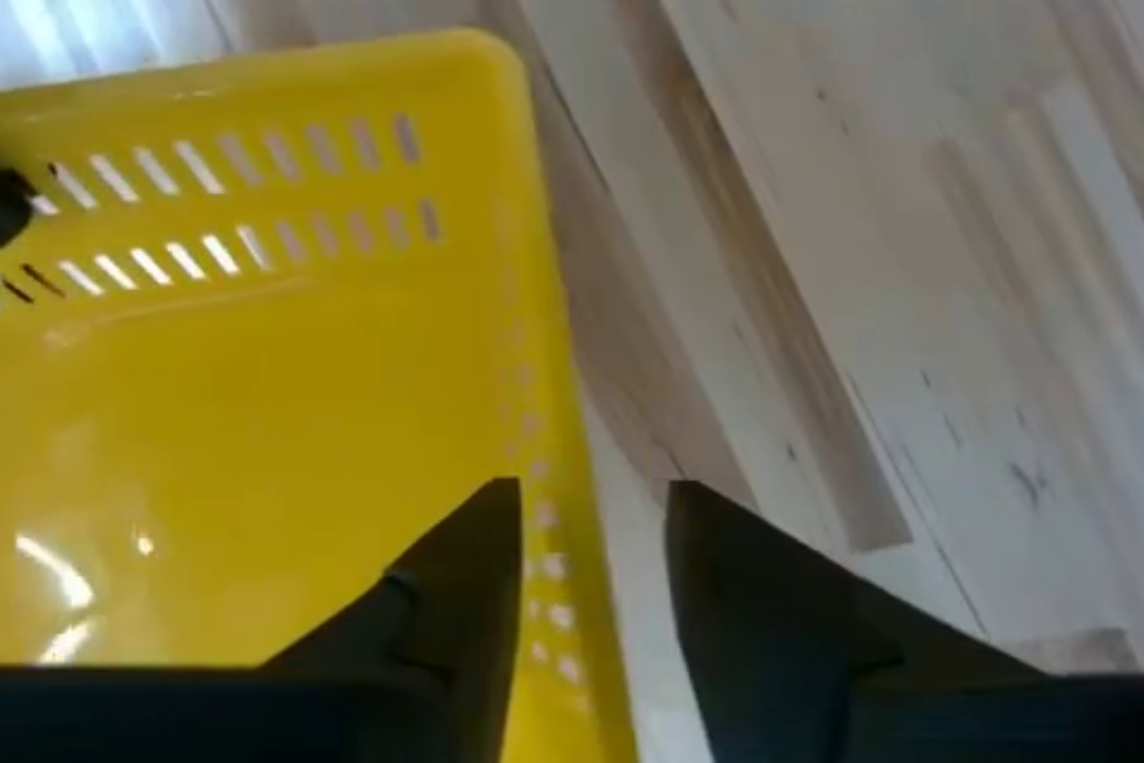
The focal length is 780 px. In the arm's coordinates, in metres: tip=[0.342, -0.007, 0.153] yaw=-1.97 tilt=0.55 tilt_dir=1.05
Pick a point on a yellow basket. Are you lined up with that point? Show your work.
Yellow basket: at (130, 424)
Where the gripper would land: (846, 316)
Gap right in the picture ~ -0.113 m
Gap up in the picture ~ -0.005 m
Picture right, in the arm's axes = (cos(yaw), sin(yaw)) = (cos(-1.97), sin(-1.97)) = (-0.389, -0.921)
Picture up, in the arm's axes = (-sin(yaw), cos(yaw)) = (0.921, -0.389)
Move = gap right * picture right + gap up * picture up = -0.113 * (-0.389, -0.921) + (-0.005) * (0.921, -0.389) = (0.039, 0.106) m
New position = tip + move = (0.342, -0.007) + (0.039, 0.106) = (0.381, 0.099) m
Distance to move = sqrt(0.039**2 + 0.106**2) = 0.113 m
Lined up (within 0.02 m)? 0.113 >= 0.02, so no
